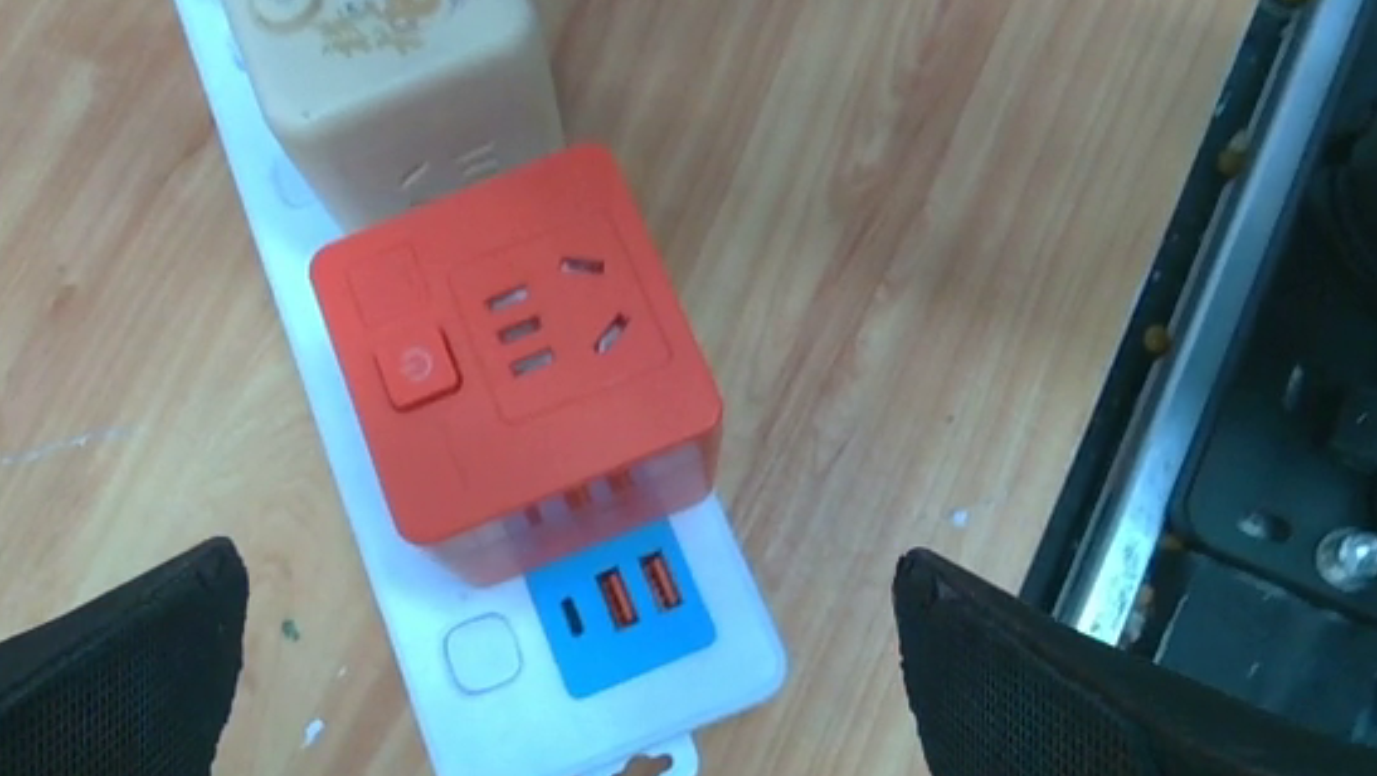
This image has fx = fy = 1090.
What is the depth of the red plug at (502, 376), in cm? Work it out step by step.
Physical size ≈ 5.8 cm
Edge pixels: (367, 431), (680, 306)
Apparent size = √((680 - 367)² + (431 - 306)²) = 337 px
Depth = focal length · physical size / apparent size = 1090 · 5.8 / 337 = 18.8 cm
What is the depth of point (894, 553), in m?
0.259
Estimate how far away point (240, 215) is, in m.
0.303
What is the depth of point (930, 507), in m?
0.261
